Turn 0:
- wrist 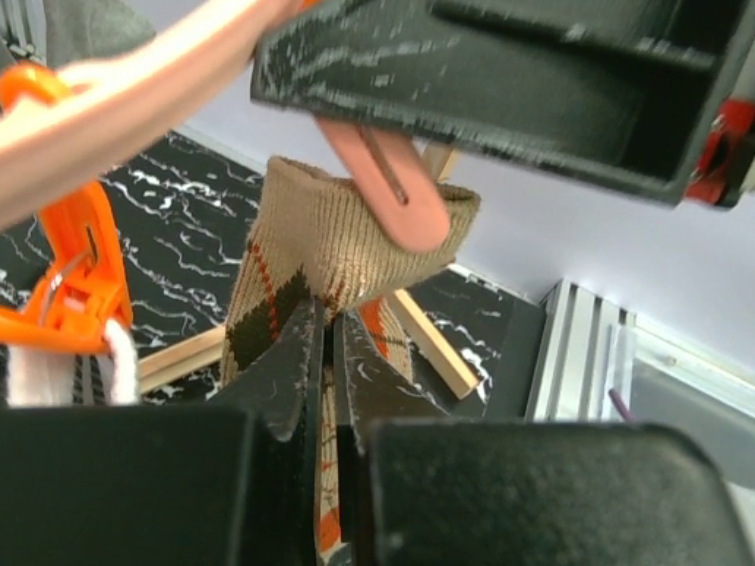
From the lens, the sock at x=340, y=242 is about 133 millimeters away.
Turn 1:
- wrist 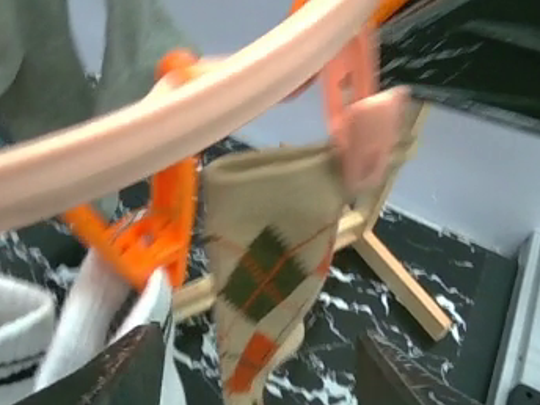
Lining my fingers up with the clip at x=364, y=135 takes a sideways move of 29 millimeters to the right.
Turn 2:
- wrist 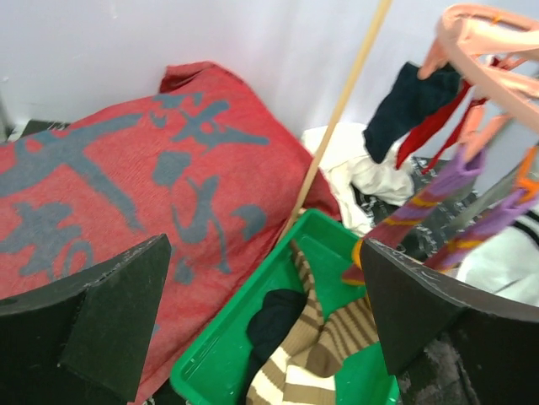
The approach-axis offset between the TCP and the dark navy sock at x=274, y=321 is 104 millimeters.
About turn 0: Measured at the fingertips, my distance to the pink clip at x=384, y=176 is 45 millimeters.
